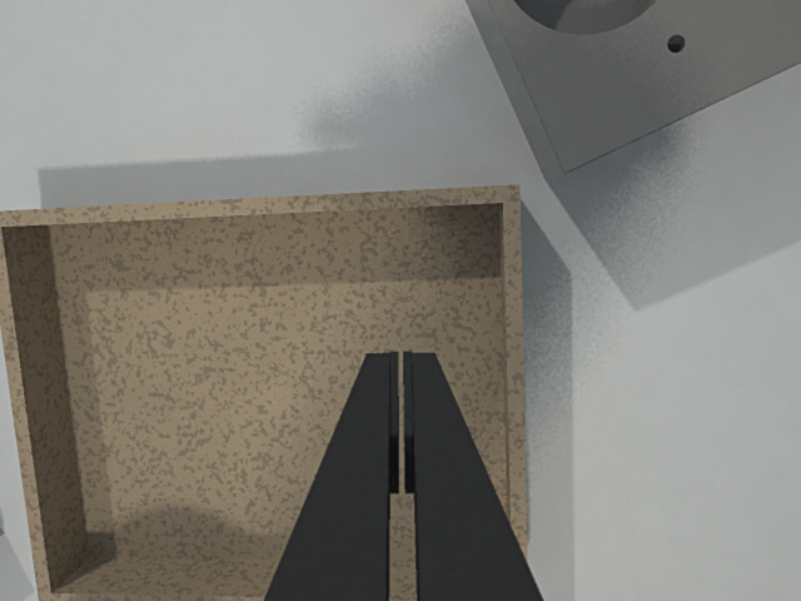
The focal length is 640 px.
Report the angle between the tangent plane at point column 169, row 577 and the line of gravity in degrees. Approx. 0°
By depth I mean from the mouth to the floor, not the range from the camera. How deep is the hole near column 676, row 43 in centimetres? Approx. 0.8 cm
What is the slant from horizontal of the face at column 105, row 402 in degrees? Approx. 0°
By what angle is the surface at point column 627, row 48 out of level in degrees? Approx. 0°
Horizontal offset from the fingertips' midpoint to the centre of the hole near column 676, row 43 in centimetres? Approx. 10.5 cm
